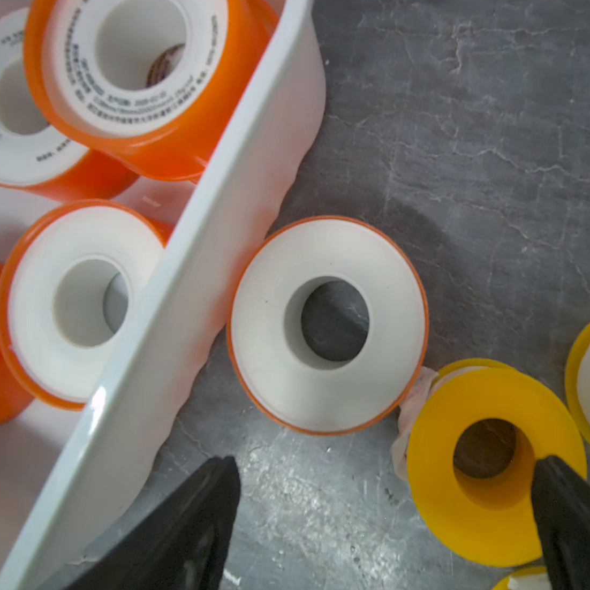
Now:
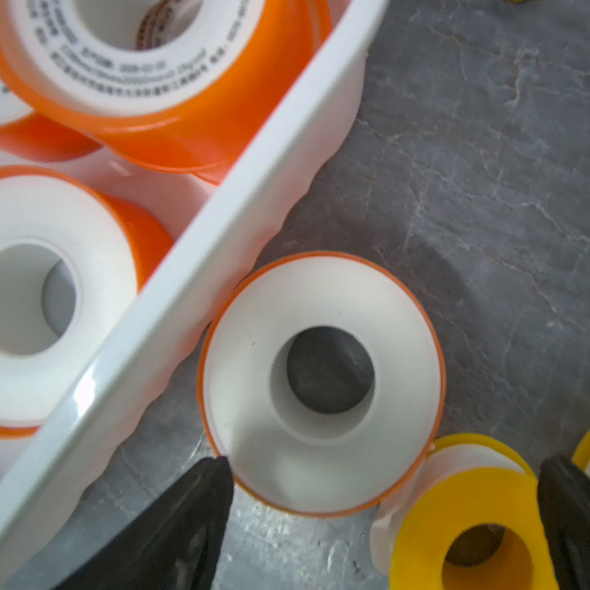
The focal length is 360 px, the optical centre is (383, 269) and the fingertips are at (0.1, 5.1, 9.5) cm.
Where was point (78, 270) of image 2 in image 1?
[127, 272]
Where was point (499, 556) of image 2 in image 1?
[511, 464]
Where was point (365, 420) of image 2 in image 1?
[365, 347]
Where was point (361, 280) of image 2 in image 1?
[344, 233]
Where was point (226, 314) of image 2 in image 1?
[241, 283]
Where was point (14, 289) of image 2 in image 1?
[84, 301]
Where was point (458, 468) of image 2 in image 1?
[454, 375]
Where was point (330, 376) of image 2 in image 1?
[341, 332]
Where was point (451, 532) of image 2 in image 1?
[456, 431]
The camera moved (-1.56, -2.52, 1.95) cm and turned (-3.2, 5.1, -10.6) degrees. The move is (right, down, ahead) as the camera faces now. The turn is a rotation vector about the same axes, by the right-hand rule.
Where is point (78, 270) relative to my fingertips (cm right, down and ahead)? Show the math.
Match in image 1: (127, 272)
Lens distortion: small
With the camera's turn undone = (127, 272) rotated by (3.2, -5.1, 10.6) degrees = (80, 198)
Disparity in y = 198 - 270 = -72 px
Pixels from centre = 198 - 269 = -71 px
Depth = (focal length · move down - pixels from centre · move ahead) / disparity = (360 · (-2.52) - (-71) · 1.95) / (-72) = (-907.2 - (-138.45)) / (-72) = -768.75 / (-72) = 10.7 cm
Right of the camera = (x - centre x) · depth / focal length = (78 - 383) · 10.7 / 360 = -9.1 cm
Down from the camera = (y - centre y) · depth / focal length = (270 - 269) · 10.7 / 360 = 0.0 cm
From the fingertips = (right, down, depth) - fingertips = (-9.1, 0.0, 10.7) - (0.1, 5.1, 9.5) = (-9.2, -5.1, 1.2) cm
Would the fingertips close on that exact spot? no
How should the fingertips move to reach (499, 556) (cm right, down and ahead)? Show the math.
Match in image 1: (511, 464)
Lens distortion: small
With the camera's turn undone = (511, 464) rotated by (3.2, -5.1, 10.6) degrees = (439, 451)
Disparity in y = 451 - 556 = -105 px
Pixels from centre = 451 - 269 = 182 px
Depth = (focal length · move down - pixels from centre · move ahead) / disparity = (360 · (-2.52) - 182 · 1.95) / (-105) = (-907.2 - 354.9) / (-105) = -1262.1 / (-105) = 12.0 cm
Right of the camera ≈ 3.9 cm
Down from the camera ≈ 8.9 cm
From the fingertips = (right, down, depth) - fingertips = (3.9, 8.9, 12.0) - (0.1, 5.1, 9.5) = (3.8, 3.8, 2.5) cm
Would the fingertips close on that exact spot? no
